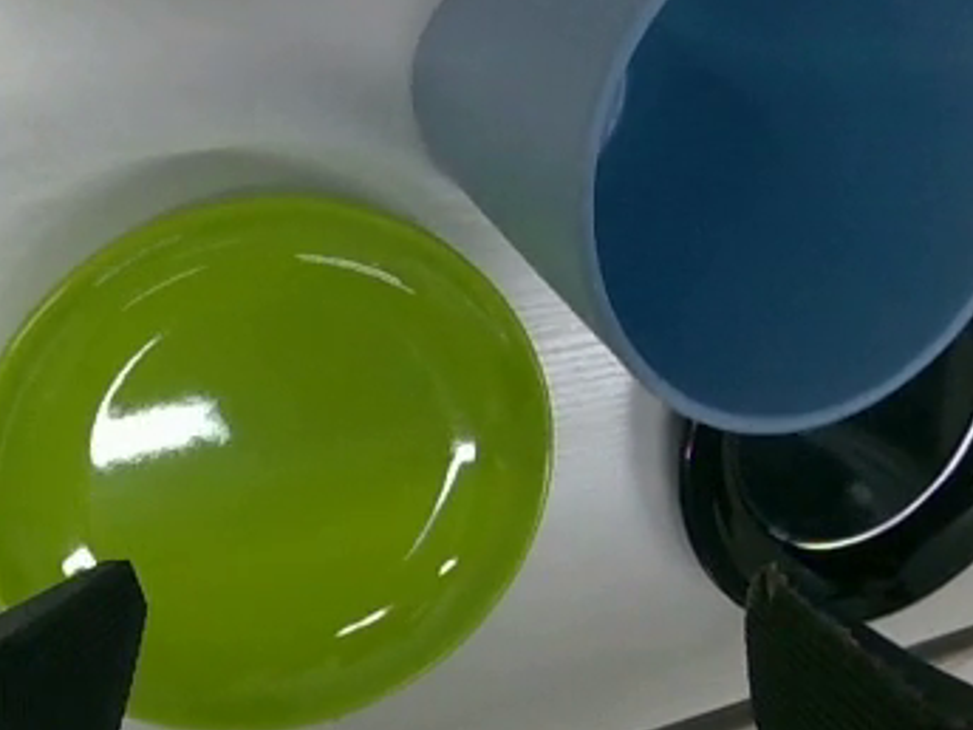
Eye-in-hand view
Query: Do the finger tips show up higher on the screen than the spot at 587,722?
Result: Yes.
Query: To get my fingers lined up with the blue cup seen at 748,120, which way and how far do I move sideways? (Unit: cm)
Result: Maybe 6.4 cm right.
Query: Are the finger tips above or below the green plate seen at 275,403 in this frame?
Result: In the frame, the finger tips are below the green plate seen at 275,403.
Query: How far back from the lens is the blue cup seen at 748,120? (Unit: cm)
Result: 24.5 cm or so.
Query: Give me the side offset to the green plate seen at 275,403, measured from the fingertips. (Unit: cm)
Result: 4.8 cm left.
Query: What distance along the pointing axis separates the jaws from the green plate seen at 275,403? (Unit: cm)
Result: Still 11.0 cm.
